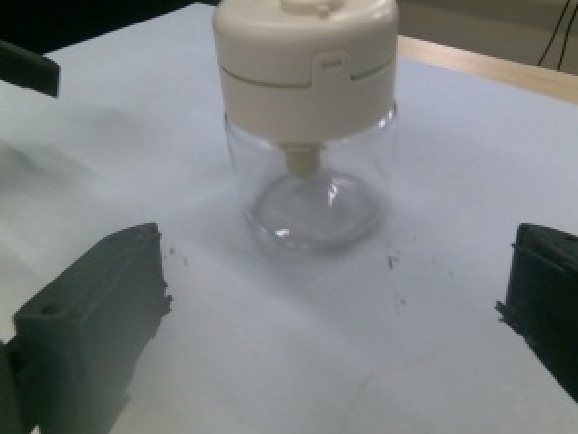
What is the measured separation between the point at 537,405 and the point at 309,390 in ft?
0.29

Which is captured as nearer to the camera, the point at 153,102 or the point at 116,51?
the point at 153,102

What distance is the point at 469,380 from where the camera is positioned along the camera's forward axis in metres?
0.17

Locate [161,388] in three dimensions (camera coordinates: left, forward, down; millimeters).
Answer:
(53, 176, 71)

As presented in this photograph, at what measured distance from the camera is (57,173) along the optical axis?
298mm

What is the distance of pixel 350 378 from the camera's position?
0.17 m

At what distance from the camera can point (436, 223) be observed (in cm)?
23.6

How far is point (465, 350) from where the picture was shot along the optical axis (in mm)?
179

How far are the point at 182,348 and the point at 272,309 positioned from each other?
0.144 feet

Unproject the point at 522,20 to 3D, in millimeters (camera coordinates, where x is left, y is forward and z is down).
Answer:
(-710, 1270, -597)

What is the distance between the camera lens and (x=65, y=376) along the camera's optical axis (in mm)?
64

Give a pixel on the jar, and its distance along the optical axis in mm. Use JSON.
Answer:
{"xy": [313, 182], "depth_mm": 198}

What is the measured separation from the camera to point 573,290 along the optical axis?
75 millimetres

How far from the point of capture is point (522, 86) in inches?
15.62

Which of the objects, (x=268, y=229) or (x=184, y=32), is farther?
(x=184, y=32)

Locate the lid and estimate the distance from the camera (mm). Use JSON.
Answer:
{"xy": [305, 49], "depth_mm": 154}

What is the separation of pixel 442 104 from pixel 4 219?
1.048ft

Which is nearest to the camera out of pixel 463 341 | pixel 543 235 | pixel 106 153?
pixel 543 235

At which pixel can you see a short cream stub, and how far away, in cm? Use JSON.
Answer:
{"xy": [303, 159], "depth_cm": 18.5}

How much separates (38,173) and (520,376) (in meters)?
0.32
